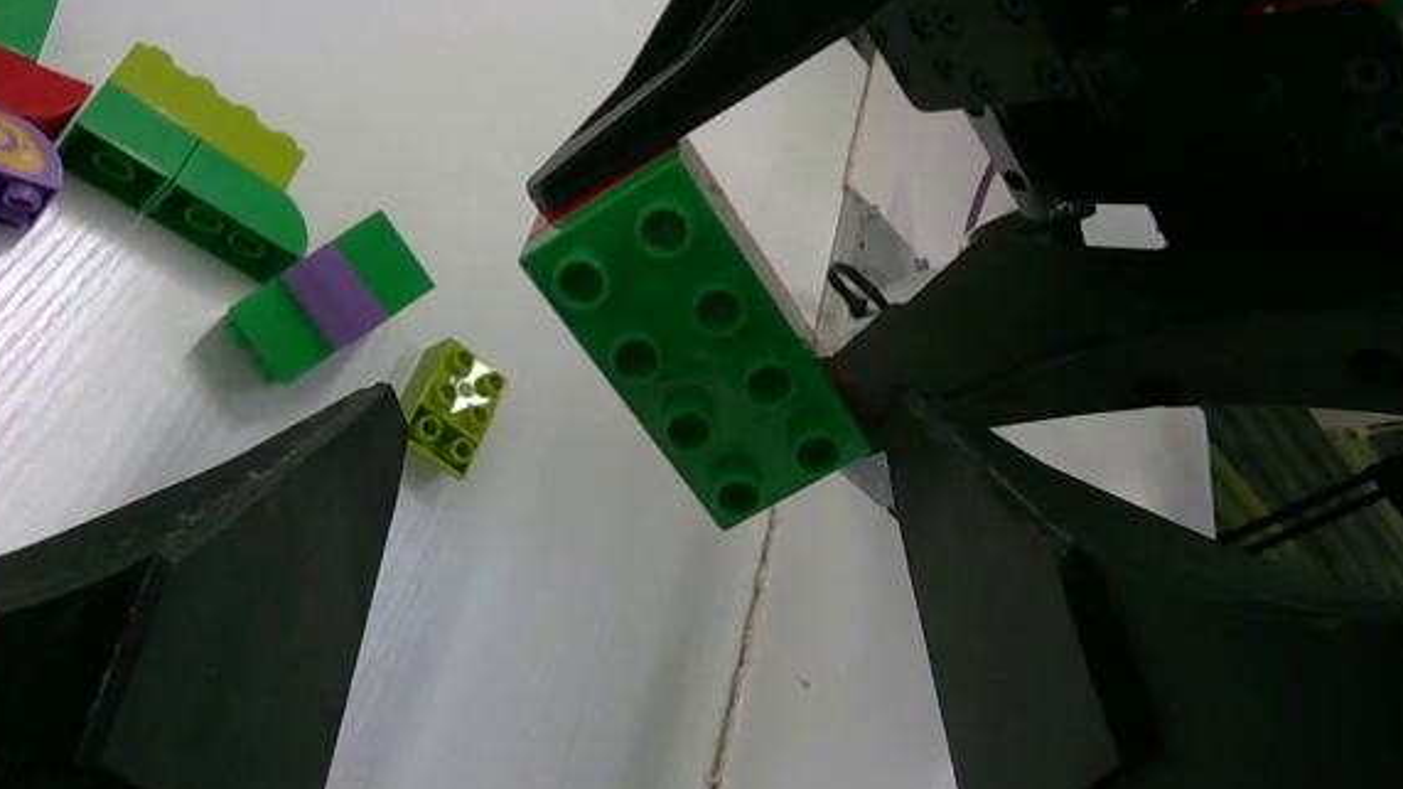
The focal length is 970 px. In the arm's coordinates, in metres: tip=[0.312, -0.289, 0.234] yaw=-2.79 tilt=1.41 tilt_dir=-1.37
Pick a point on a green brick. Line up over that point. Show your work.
Green brick: at (642, 271)
Going straight down, the gripper lands at: (179, 603)
Gap right in the picture ≈ -0.001 m
Gap up in the picture ≈ 0.023 m
Picture right, in the arm's axes = (cos(yaw), sin(yaw)) = (cos(-2.79), sin(-2.79)) = (-0.939, -0.344)
Picture up, in the arm's axes = (-sin(yaw), cos(yaw)) = (0.344, -0.939)
Move = gap right * picture right + gap up * picture up = -0.001 * (-0.939, -0.344) + 0.023 * (0.344, -0.939) = (0.009, -0.021) m
Goal = tip + move = (0.312, -0.289) + (0.009, -0.021) = (0.321, -0.310) m
Length of the move = sqrt(0.009^2 + (-0.021)^2) = 0.023 m
Already lined up (within 0.02 m)? 0.023 >= 0.02, so no
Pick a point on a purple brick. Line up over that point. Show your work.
Purple brick: at (342, 308)
Going straight down, the gripper lands at: (179, 603)
Gap right in the picture ≈ 0.017 m
Gap up in the picture ≈ 0.090 m
Picture right, in the arm's axes = (cos(yaw), sin(yaw)) = (cos(-2.79), sin(-2.79)) = (-0.939, -0.344)
Picture up, in the arm's axes = (-sin(yaw), cos(yaw)) = (0.344, -0.939)
Move = gap right * picture right + gap up * picture up = 0.017 * (-0.939, -0.344) + 0.090 * (0.344, -0.939) = (0.015, -0.090) m
Goal = tip + move = (0.312, -0.289) + (0.015, -0.090) = (0.327, -0.379) m
Length of the move = sqrt(0.015^2 + (-0.090)^2) = 0.091 m
Already lined up (within 0.02 m)? 0.091 >= 0.02, so no
